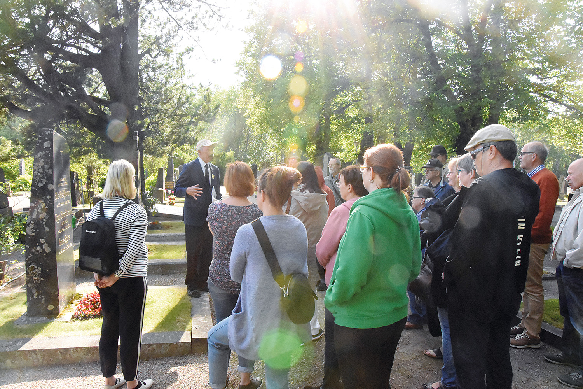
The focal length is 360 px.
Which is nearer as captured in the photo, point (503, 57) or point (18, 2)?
point (18, 2)

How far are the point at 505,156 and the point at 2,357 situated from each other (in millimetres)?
4775

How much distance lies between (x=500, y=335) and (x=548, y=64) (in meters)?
11.3

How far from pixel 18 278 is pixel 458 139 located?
11907 millimetres

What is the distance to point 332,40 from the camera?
15.3 m

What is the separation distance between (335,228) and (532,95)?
11.3 metres

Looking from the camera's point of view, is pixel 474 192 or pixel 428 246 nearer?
pixel 474 192

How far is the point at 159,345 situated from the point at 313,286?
1.76m

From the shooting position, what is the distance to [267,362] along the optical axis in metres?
2.35

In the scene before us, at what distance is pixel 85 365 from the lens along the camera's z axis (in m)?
3.60

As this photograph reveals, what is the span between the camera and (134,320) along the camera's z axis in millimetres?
2994

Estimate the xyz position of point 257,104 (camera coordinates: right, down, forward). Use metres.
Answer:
(-2.58, -6.87, 27.17)

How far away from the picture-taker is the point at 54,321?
14.1 feet

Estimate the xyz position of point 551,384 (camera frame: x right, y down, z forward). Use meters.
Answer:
(2.44, 1.77, 3.35)

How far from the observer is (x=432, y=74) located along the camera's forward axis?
440 inches

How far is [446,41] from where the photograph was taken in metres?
12.8

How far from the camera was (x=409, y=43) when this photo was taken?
39.1 feet

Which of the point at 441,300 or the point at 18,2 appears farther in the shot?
the point at 18,2

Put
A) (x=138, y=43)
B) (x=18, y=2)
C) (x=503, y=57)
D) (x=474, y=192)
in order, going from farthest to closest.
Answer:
(x=138, y=43)
(x=503, y=57)
(x=18, y=2)
(x=474, y=192)

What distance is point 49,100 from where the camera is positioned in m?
10.7

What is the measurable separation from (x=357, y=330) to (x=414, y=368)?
2.01 meters

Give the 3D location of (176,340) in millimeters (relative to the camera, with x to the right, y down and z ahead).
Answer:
(-1231, 1568, 3832)

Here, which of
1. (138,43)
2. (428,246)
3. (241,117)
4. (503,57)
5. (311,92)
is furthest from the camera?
(241,117)
